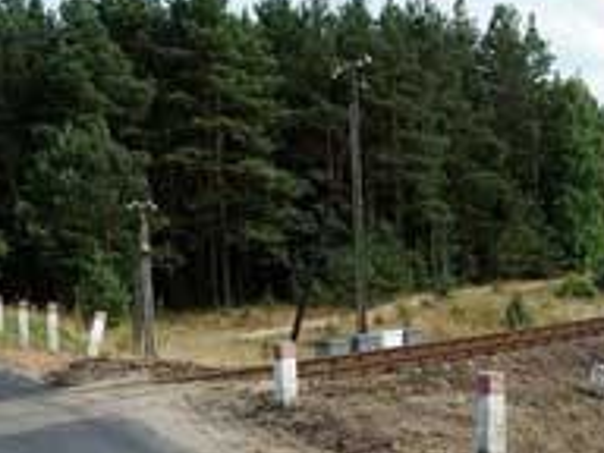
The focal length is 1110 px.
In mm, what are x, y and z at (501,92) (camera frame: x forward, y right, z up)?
(72701, 13190, 8815)

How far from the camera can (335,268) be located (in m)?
47.7

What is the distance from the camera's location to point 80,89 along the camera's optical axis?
51.0 metres

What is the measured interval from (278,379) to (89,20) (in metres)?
44.8

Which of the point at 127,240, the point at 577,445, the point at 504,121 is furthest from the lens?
the point at 504,121

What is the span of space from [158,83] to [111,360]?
39.6 meters

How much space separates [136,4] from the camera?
59.4m

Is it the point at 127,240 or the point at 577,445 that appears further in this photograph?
the point at 127,240

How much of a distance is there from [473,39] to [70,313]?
1660 inches

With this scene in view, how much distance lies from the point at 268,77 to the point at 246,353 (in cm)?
3101

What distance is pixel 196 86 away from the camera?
5526cm

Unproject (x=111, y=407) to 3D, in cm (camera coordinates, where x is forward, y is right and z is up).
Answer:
(1309, -215, -210)

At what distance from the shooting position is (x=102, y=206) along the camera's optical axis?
40239 mm

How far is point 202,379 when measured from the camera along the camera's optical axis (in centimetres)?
1535

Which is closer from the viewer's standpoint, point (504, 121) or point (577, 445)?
point (577, 445)

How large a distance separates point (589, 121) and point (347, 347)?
55970 mm

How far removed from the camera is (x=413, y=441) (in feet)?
33.2

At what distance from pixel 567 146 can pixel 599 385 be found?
201 ft

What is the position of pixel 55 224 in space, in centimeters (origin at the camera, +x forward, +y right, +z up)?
(4283, -892, -2)

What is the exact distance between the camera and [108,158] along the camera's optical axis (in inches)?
1631

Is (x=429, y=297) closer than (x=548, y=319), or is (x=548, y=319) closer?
(x=548, y=319)

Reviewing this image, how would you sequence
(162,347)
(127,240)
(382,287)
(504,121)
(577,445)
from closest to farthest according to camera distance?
1. (577,445)
2. (162,347)
3. (127,240)
4. (382,287)
5. (504,121)

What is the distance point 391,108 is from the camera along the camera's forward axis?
5918 centimetres
